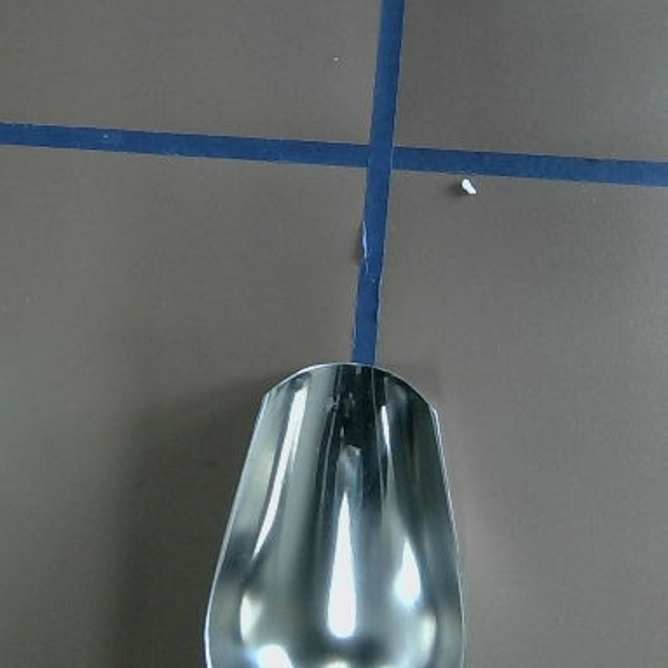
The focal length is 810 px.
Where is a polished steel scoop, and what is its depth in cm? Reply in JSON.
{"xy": [286, 606], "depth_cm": 31.6}
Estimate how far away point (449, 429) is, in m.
0.342
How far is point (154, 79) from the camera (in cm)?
36.5
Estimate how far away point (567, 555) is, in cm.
33.5
